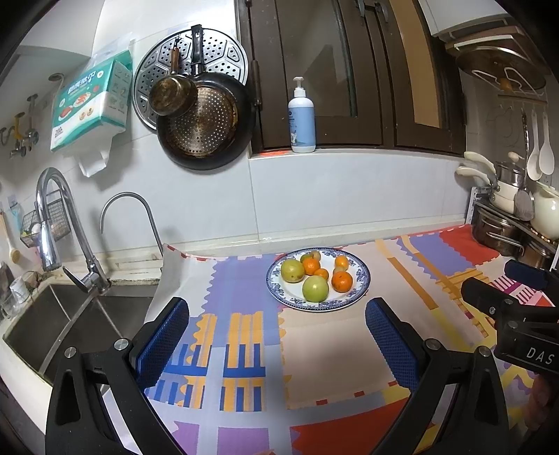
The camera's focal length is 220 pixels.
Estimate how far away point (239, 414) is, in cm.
20.0
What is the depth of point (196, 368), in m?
0.266
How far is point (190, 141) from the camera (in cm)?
39.1
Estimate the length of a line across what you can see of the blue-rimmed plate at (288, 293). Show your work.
Physical size ≈ 21.5 cm
Edge pixels: (266, 280), (370, 280)
Size in the image = 370 - 266 = 104 px
